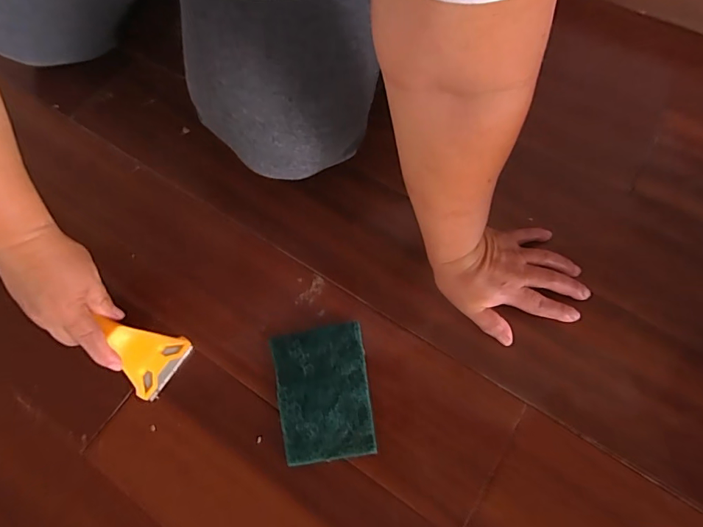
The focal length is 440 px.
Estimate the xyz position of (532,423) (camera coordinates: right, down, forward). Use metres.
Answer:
(0.157, 0.139, 0.385)

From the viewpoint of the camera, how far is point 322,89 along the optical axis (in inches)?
14.51

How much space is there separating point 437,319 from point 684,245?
0.894ft

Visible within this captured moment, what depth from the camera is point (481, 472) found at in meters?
0.371

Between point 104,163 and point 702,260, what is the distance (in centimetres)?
66.2

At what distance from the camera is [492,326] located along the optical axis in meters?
0.406

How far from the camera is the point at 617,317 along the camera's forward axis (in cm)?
42.0

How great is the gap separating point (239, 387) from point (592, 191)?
16.43 inches

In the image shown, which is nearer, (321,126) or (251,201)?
(321,126)

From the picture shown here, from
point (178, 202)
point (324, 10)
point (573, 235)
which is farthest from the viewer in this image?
point (178, 202)

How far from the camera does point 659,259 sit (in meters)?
0.452

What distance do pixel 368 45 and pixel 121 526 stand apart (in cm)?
45.6

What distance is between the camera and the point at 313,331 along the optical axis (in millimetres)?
422

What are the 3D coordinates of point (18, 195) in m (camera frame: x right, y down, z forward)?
(-0.256, -0.052, 0.342)

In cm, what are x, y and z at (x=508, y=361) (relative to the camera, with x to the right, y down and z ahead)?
(14.3, 8.9, 40.4)

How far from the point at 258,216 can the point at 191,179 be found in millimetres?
99

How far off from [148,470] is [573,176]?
19.99 inches

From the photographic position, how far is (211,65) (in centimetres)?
37.9

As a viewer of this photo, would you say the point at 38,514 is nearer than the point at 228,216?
Yes

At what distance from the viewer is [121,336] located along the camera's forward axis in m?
0.390

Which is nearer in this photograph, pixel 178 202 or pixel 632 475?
pixel 632 475

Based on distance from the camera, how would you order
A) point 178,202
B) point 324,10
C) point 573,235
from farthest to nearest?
1. point 178,202
2. point 573,235
3. point 324,10

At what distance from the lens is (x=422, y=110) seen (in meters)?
0.281
